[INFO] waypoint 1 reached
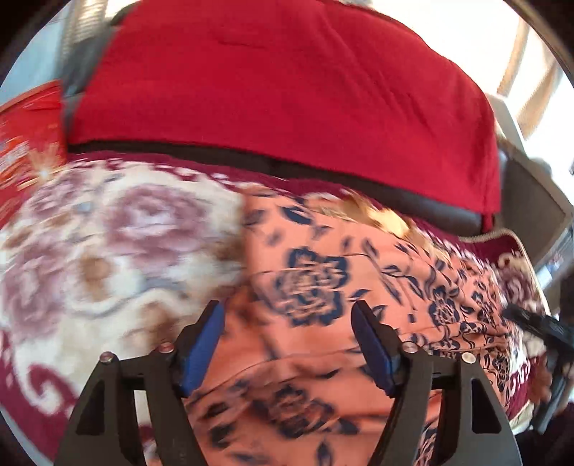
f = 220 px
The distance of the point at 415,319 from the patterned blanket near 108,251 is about 313 mm.
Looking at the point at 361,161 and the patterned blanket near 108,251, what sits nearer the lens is the patterned blanket near 108,251.
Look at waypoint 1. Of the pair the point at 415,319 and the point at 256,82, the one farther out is the point at 256,82.
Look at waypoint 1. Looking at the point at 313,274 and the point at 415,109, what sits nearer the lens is the point at 313,274.
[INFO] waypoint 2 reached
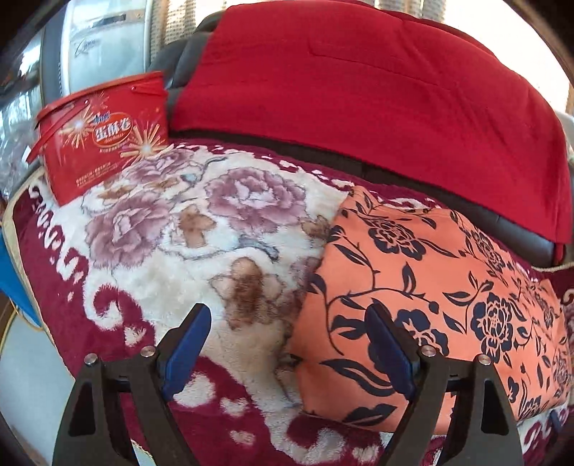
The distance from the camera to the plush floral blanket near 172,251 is 204 mm.
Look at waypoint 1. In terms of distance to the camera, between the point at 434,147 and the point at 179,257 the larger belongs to the point at 434,147.
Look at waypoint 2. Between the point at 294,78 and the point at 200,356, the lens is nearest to the point at 200,356.
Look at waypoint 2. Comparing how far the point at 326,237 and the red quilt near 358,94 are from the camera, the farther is the red quilt near 358,94.
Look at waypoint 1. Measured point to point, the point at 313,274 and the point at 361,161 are 308 mm apart.
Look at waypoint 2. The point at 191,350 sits 81 mm from the camera.
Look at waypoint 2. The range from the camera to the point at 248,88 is 417 mm.
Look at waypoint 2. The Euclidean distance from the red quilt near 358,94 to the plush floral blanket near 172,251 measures 458 mm.
